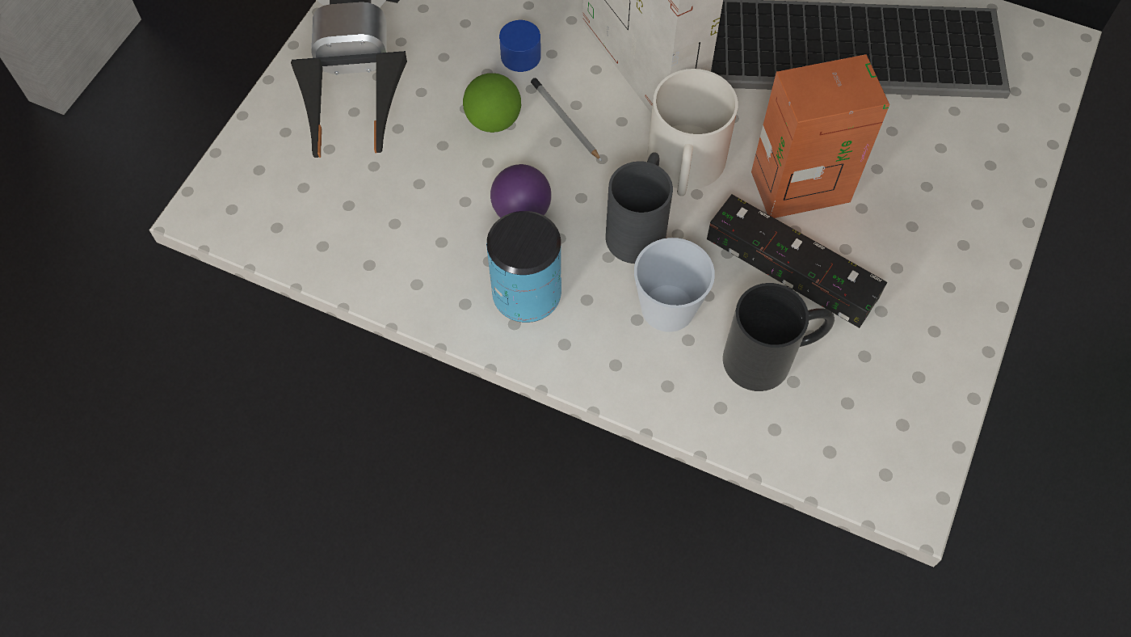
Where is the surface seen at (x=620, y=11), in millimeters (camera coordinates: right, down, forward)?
(62, -344, 1282)

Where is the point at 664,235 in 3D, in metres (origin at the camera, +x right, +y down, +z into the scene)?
(0.106, -0.089, 1.225)

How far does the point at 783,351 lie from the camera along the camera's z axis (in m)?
1.093

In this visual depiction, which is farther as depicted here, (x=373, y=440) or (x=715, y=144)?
(x=373, y=440)

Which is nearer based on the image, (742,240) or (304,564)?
(742,240)

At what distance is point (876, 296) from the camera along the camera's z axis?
118.3 cm

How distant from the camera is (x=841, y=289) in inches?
46.72

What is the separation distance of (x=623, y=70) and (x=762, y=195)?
23.1 cm

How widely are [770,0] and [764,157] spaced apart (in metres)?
0.286

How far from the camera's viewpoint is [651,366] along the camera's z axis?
118.7cm

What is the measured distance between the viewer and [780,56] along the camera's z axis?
1.356 m

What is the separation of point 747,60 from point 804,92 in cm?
23.8

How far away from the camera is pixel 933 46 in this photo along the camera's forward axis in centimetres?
136.7

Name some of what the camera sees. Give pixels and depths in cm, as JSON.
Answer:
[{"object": "cylinder", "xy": [520, 45], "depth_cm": 133.7}, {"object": "keyboard", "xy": [877, 31], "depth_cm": 137.8}]

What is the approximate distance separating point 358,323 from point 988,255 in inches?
27.18

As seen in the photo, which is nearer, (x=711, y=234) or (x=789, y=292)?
(x=789, y=292)

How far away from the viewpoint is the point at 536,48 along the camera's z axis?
134.4cm

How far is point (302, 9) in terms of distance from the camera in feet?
8.696
